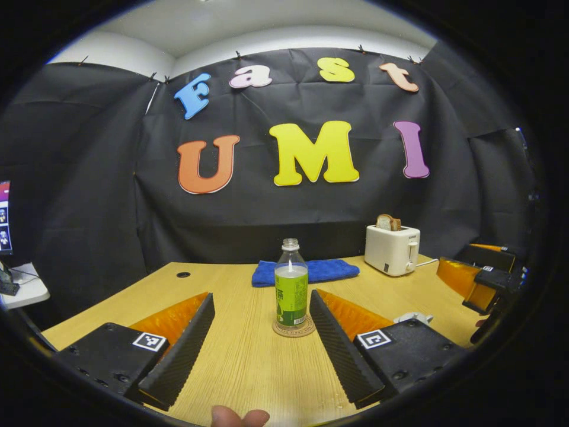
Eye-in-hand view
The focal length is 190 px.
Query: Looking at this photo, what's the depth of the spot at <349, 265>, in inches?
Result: 23.4 in.
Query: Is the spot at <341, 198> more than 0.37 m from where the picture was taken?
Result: Yes.
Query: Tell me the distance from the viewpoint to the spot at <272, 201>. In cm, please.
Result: 72.9 cm.
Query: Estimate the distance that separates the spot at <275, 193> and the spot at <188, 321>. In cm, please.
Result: 66.4 cm.
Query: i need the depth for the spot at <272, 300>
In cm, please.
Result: 44.2 cm.
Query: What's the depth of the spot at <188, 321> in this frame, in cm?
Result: 8.7 cm.
